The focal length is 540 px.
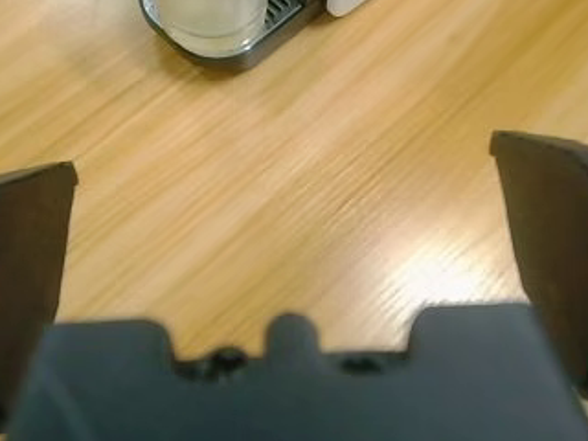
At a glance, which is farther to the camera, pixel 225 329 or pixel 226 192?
pixel 226 192

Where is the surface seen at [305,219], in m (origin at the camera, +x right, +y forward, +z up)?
(0.007, 0.309, 0.001)

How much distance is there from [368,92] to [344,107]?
0.062 feet

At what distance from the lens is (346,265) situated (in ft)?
0.994

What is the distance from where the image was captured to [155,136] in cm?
31.6

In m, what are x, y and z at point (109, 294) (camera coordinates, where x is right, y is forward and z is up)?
(-0.097, 0.286, -0.039)

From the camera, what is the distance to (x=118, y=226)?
29.7 centimetres

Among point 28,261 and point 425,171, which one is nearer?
point 28,261

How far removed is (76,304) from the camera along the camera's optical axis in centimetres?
28.3

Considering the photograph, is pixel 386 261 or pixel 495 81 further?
pixel 495 81

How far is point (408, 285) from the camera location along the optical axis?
30.2cm

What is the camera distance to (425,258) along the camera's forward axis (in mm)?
308

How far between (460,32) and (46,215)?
0.323m

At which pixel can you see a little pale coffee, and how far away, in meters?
[208,6], 0.273 meters

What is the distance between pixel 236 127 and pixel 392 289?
130 mm

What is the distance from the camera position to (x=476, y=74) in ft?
1.150

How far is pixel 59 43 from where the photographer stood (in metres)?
0.330

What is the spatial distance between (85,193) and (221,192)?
0.076 meters
